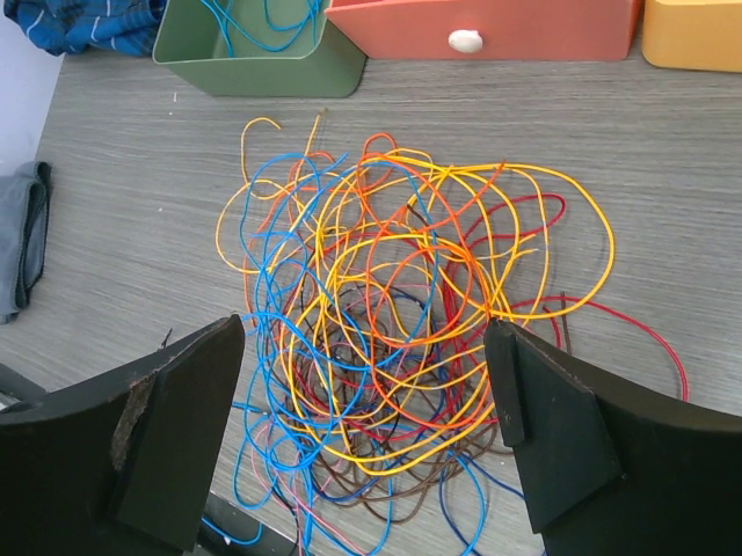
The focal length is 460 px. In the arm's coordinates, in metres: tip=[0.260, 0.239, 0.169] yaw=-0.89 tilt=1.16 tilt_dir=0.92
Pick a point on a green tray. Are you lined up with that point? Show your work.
Green tray: pixel (326, 68)
Spot straight below the gripper: (481, 354)
Offset right in the image ≈ -0.091 m
Offset up in the image ≈ 0.201 m
Image right, in the arm's axes = (cos(yaw), sin(yaw)) = (cos(-0.89), sin(-0.89)) = (0.629, -0.777)
Image up, in the arm's axes = (-sin(yaw), cos(yaw)) = (0.777, 0.629)
Move = offset right × image right + offset up × image up = -0.091 × (0.629, -0.777) + 0.201 × (0.777, 0.629) = (0.099, 0.197) m
Goal = tip + move = (0.260, 0.239) + (0.099, 0.197) = (0.359, 0.436) m
Distance to move = √(0.099² + 0.197²) = 0.220 m
Lined up (within 0.02 m)? 0.220 ≥ 0.02, so no
